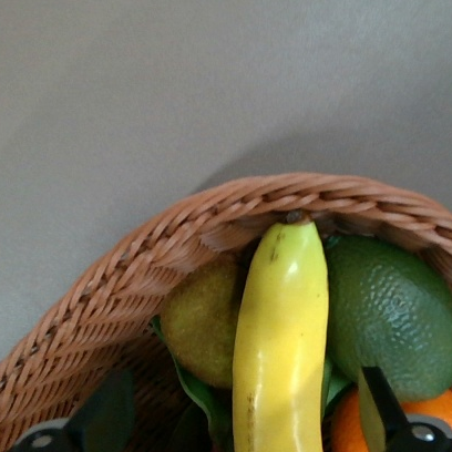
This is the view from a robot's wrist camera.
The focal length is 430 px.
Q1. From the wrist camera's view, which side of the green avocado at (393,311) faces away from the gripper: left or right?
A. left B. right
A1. B. right

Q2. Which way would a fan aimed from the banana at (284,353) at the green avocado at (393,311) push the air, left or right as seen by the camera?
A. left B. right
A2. B. right

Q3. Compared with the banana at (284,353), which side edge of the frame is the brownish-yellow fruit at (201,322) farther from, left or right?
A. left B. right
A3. B. right

